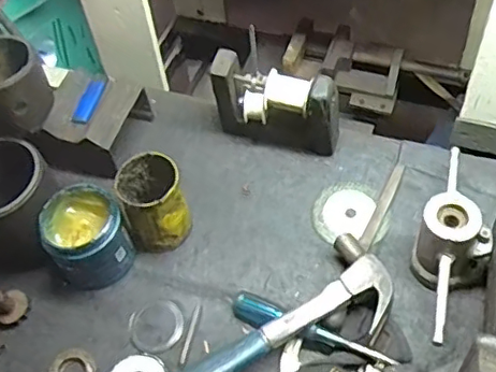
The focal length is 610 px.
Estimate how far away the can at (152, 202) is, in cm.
75.3
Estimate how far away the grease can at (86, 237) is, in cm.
72.7
